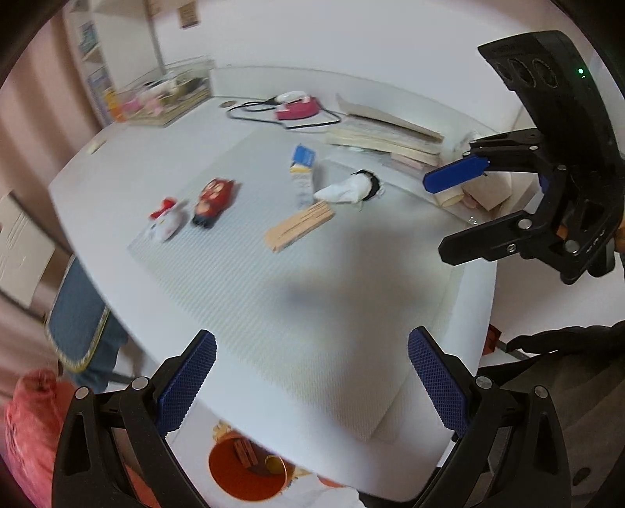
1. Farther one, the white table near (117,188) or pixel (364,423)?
white table near (117,188)
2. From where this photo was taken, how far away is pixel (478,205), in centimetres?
31.5
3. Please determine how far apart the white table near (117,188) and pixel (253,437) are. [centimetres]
53.1
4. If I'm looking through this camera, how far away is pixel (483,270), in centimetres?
26.8
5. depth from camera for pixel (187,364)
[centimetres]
8.0
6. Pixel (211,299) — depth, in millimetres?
257
